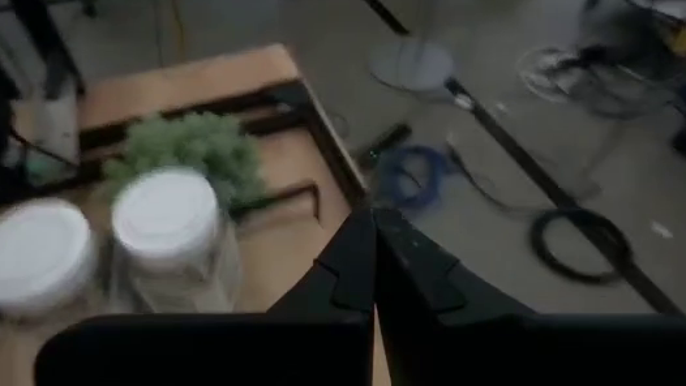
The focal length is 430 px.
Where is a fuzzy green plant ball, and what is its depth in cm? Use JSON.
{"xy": [184, 151], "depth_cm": 36.2}
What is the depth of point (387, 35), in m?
2.093
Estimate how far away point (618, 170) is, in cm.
156.9
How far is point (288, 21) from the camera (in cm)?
215.1
